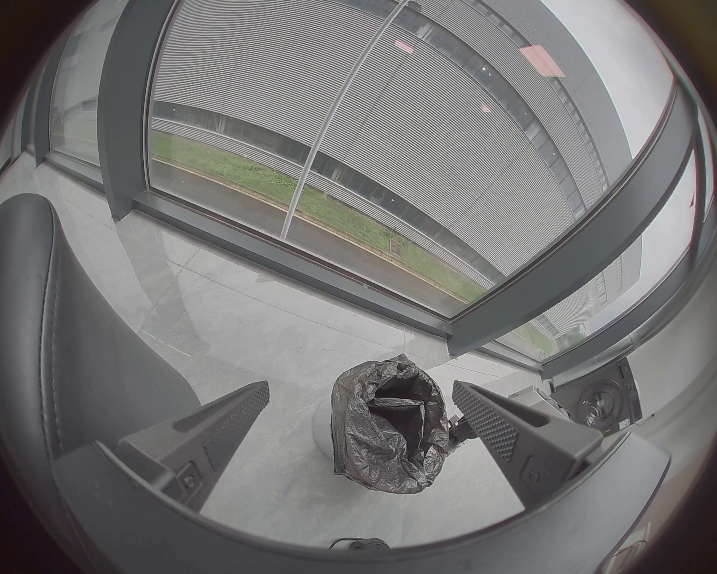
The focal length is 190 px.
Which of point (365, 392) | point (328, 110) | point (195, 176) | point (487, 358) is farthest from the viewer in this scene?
point (487, 358)

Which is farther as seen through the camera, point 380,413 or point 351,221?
point 351,221

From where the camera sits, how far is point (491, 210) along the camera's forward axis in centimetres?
49.1

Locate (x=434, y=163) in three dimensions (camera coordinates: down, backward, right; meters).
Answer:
(-0.319, -0.421, 0.191)

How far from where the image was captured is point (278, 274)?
61.2 centimetres

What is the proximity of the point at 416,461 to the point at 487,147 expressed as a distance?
70.4 centimetres

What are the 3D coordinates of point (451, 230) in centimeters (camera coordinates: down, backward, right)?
(-18.5, -56.1, 29.0)

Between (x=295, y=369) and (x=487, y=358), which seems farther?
(x=487, y=358)

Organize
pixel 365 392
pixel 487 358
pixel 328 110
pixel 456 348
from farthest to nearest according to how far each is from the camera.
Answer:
pixel 487 358 > pixel 456 348 > pixel 328 110 > pixel 365 392

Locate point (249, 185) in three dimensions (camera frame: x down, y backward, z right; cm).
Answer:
(-30.7, -48.9, -32.7)

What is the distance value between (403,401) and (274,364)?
1.067 ft

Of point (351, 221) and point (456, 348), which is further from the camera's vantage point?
point (456, 348)

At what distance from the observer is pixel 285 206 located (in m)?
0.541

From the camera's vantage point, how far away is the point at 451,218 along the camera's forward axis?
0.530 metres

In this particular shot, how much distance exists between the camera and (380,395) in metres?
0.363

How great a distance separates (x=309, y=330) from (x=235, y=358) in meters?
0.220

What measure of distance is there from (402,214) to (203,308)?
61.5 centimetres

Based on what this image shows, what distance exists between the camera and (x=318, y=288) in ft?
2.150

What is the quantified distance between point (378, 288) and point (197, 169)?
0.753 metres

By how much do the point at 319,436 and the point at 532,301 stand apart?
798 millimetres

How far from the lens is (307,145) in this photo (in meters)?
0.412

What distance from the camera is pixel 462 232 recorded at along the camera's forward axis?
561 mm

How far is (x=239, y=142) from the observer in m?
0.393
